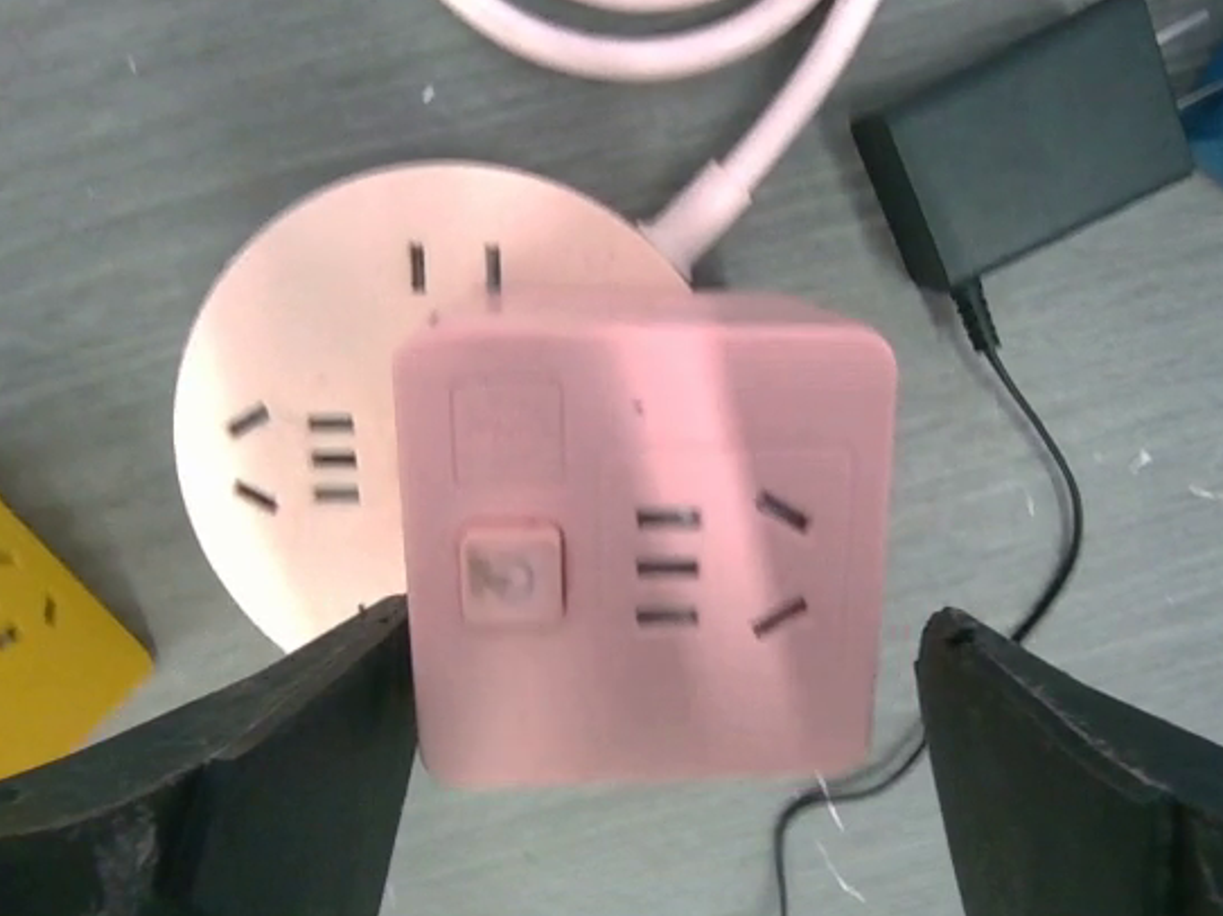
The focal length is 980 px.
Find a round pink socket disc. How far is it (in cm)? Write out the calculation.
Pixel: (287, 409)
Edges: (202, 547), (545, 180)
Span in pixels = √((545 - 202)² + (547 - 180)²) = 502 px
True span ≈ 8.9 cm
Depth = focal length × true span / span in pixels = 980 × 8.9 / 502 = 17.4 cm
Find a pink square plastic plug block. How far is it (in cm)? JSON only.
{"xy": [648, 533], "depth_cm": 11.6}
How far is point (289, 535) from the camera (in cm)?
17.4
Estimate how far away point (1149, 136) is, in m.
0.169
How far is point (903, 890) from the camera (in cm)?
23.9
